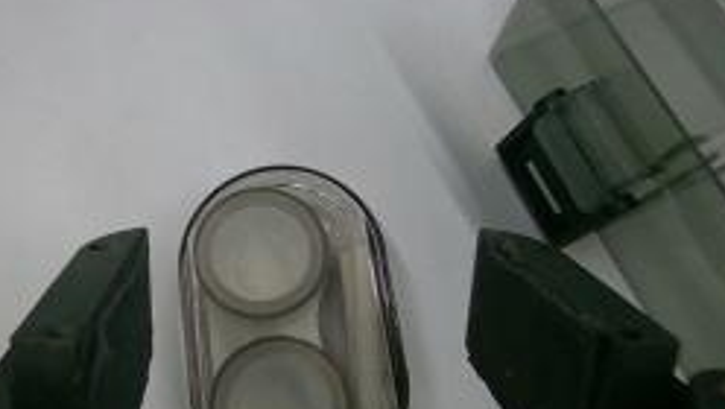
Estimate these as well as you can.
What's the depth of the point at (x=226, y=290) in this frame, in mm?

119 mm

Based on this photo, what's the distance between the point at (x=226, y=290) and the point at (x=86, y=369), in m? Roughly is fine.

0.06 m

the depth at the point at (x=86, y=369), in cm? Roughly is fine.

6 cm

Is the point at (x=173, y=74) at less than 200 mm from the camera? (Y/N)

Y

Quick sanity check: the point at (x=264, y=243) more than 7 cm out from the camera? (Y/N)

Y

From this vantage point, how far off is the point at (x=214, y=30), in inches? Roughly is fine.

6 in

